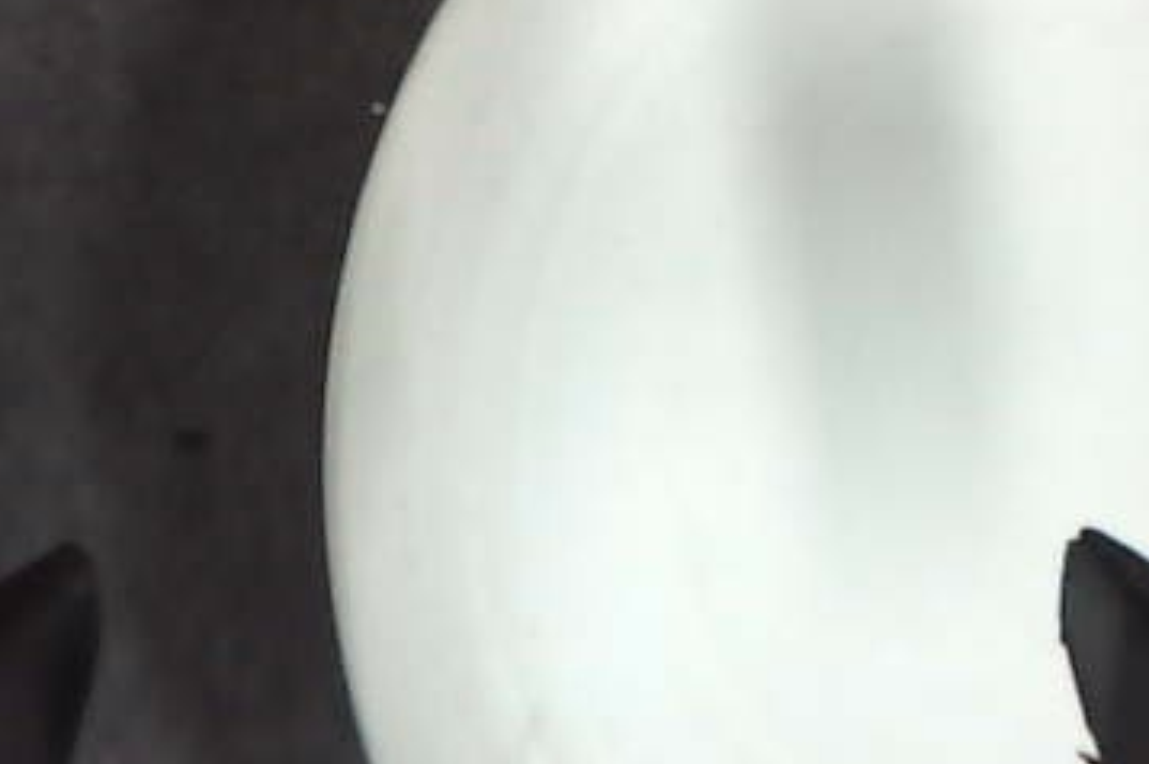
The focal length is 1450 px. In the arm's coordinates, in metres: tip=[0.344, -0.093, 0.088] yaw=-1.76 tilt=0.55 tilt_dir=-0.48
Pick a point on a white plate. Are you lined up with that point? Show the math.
White plate: pixel (1006, 113)
Where the gripper would land: (512, 548)
Gap right in the picture ≈ 0.070 m
Gap up in the picture ≈ 0.059 m
Picture right, in the arm's axes = (cos(yaw), sin(yaw)) = (cos(-1.76), sin(-1.76)) = (-0.188, -0.982)
Picture up, in the arm's axes = (-sin(yaw), cos(yaw)) = (0.982, -0.188)
Move = gap right × picture right + gap up × picture up = 0.070 × (-0.188, -0.982) + 0.059 × (0.982, -0.188) = (0.045, -0.080) m
New position = tip + move = (0.344, -0.093) + (0.045, -0.080) = (0.389, -0.173) m
Length of the move = √(0.045² + (-0.080)²) = 0.092 m
Lined up (within 0.02 m)? 0.092 ≥ 0.02, so no
